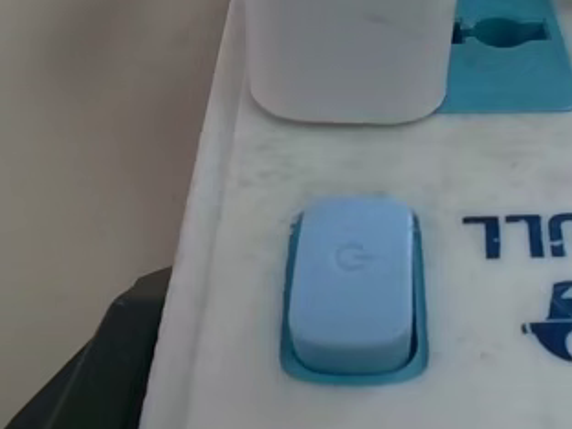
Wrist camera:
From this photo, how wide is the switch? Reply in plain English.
Looks like 1.1 cm.
